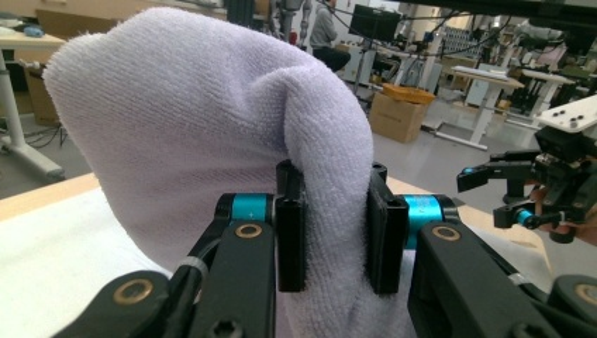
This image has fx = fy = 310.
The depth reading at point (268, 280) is 0.06 meters.
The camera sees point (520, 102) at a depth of 4.58 meters.
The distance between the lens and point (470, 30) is 3.38 meters.
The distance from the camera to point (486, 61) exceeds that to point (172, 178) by 3.81 meters.
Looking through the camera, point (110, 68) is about 0.09 meters away.
